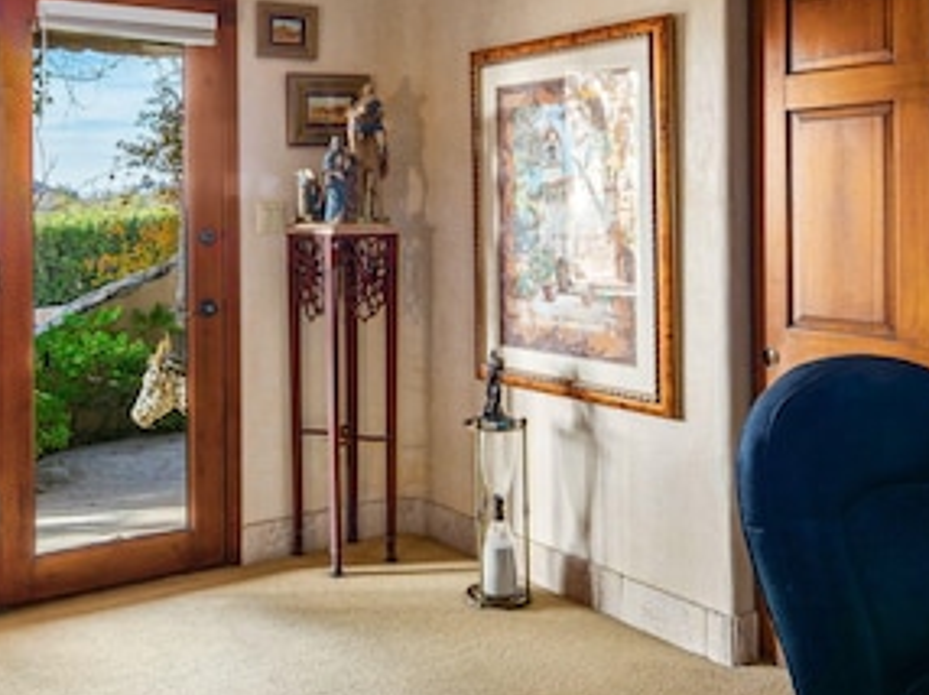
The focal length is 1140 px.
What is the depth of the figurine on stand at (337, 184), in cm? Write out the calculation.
Opposite edges: (337, 134), (339, 224)
Physical span: about 31.6 cm
Span in the image = sqrt((339 - 337)^2 + (224 - 134)^2) = 90 px
Depth = focal length * physical span / span in the image = 1140 * 31.6 / 90 = 400.3 cm
